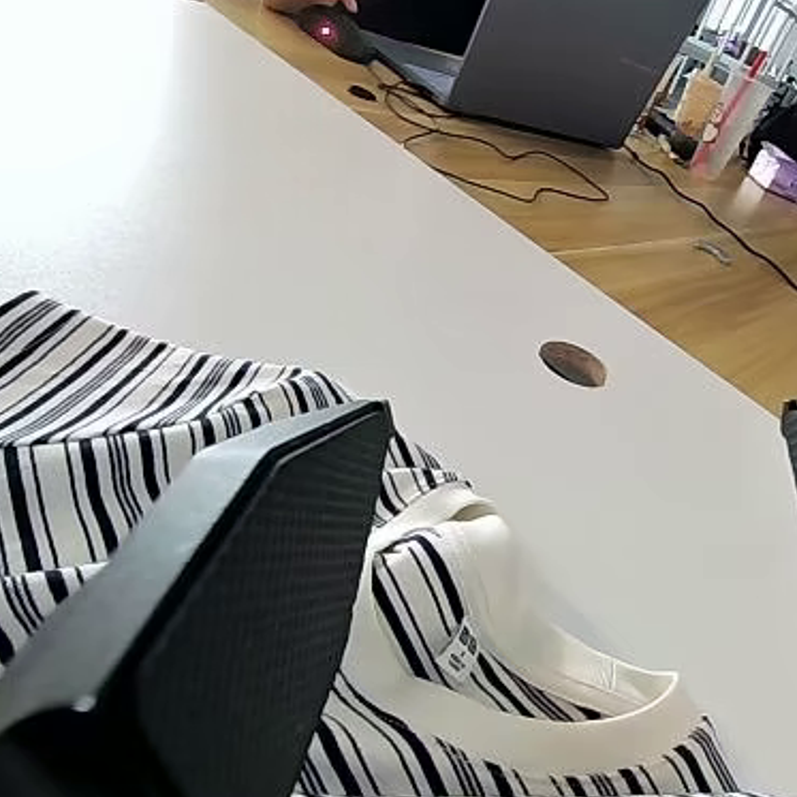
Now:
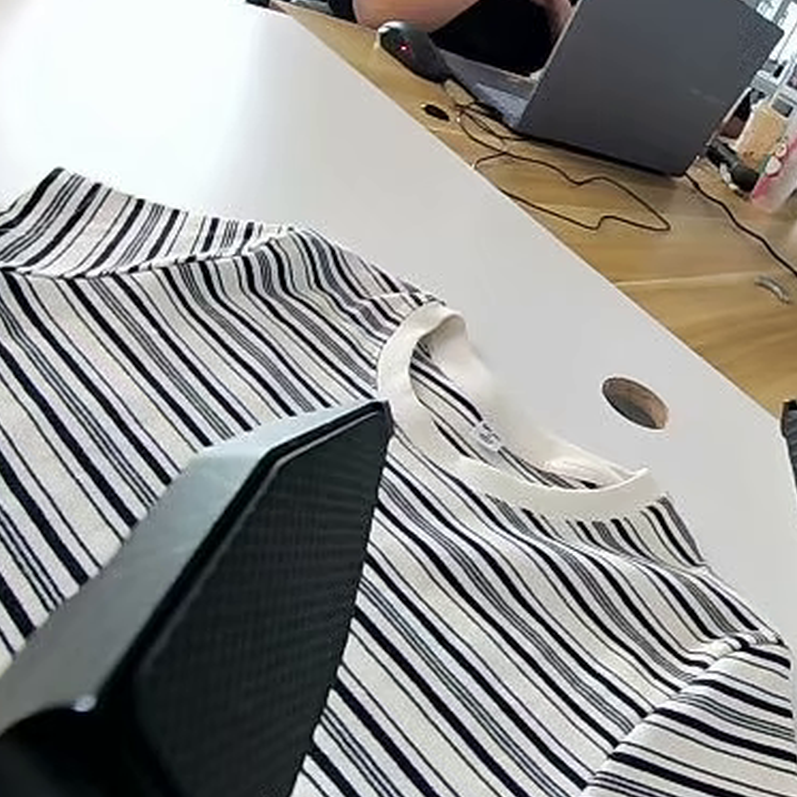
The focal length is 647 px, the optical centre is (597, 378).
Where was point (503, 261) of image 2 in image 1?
[436, 237]
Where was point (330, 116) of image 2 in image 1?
[250, 102]
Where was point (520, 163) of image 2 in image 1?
[451, 140]
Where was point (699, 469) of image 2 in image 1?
[638, 421]
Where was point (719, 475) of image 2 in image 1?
[657, 426]
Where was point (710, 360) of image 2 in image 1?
[649, 321]
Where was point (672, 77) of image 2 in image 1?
[600, 48]
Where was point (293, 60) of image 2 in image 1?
[209, 48]
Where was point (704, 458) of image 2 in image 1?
[642, 411]
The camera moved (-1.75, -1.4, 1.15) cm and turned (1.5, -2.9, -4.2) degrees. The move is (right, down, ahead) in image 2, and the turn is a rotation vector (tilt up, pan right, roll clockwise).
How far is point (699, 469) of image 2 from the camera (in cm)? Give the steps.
Same point in image 1: (638, 421)
Lens distortion: small
With the camera's turn undone = (638, 421) rotated by (-1.5, 2.9, 4.2) degrees = (667, 442)
Disparity in x = 667 - 699 = -32 px
Pixels from centre = 667 - 597 = 70 px
Depth = (focal length · move right - pixels from centre · move ahead) / disparity = (647 · (-1.75) - 70 · 1.15) / (-32) = (-1132.25 - 80.5) / (-32) = -1212.75 / (-32) = 37.9 cm
